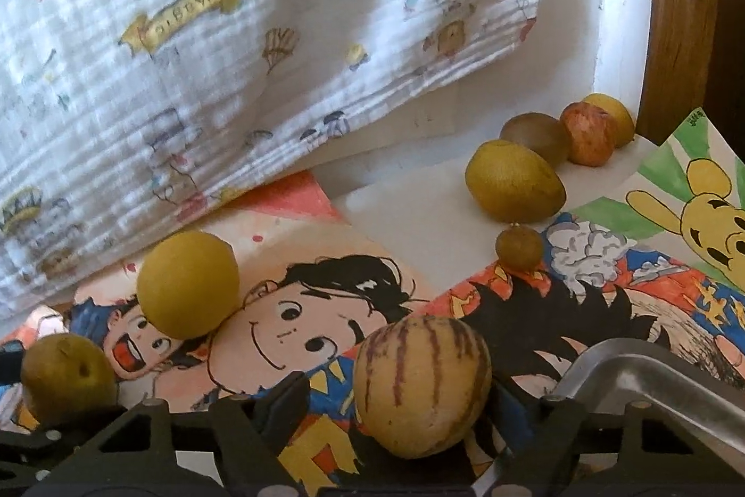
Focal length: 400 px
I want to know how far the striped melon is from the camera. -> 4.3 inches
Ignore everything else; how wide is the small brown fruit at <518, 248>? -> 1.1 inches
What's the z-distance of the small brown fruit at <518, 248> from the camera? -> 8.8 inches
What's the depth of the steel tray in this frame? -> 6.0 inches
What depth would a depth sensor at the camera report for the yellow round fruit at <187, 285>? -> 7.0 inches
